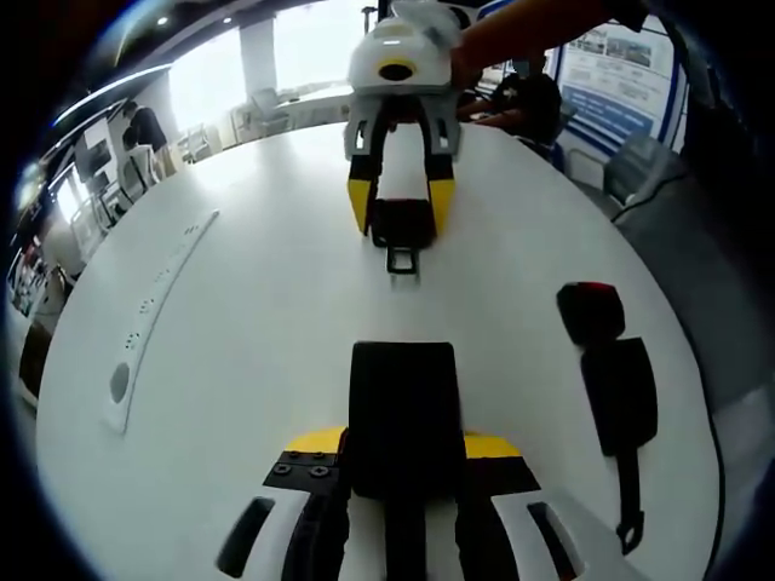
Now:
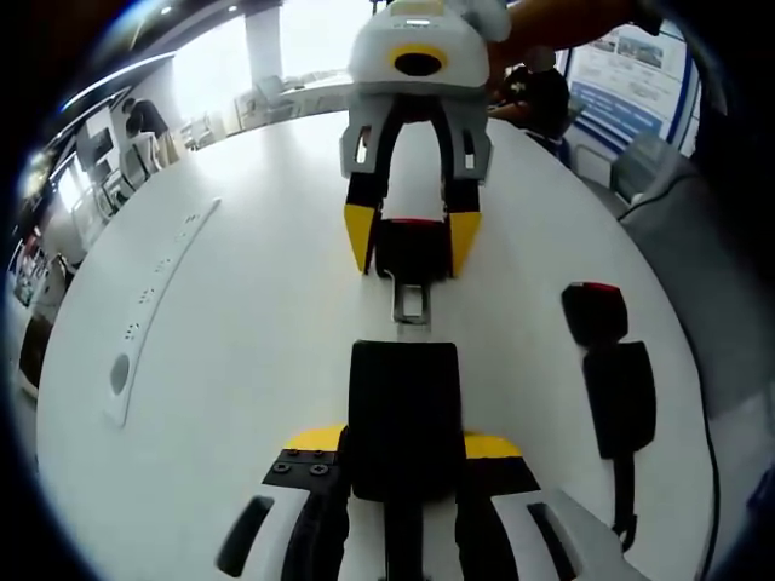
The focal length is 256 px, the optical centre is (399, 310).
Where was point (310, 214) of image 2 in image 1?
[308, 223]
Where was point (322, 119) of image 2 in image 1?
[317, 130]
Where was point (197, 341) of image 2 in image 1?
[198, 348]
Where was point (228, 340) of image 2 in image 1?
[228, 346]
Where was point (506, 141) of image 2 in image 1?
[496, 144]
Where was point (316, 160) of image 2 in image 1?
[313, 168]
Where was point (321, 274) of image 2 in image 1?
[319, 280]
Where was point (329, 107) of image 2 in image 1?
[324, 119]
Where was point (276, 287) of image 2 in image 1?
[275, 294]
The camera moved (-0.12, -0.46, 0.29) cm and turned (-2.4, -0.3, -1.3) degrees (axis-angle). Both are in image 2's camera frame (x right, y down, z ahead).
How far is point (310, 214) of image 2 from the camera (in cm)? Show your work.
In image 1: (308, 223)
Lens distortion: too large to triangulate
Depth by eye ≈ 22.7 cm
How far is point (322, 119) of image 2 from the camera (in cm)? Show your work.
In image 1: (317, 130)
Lens distortion: too large to triangulate
Depth by eye ≈ 46.4 cm
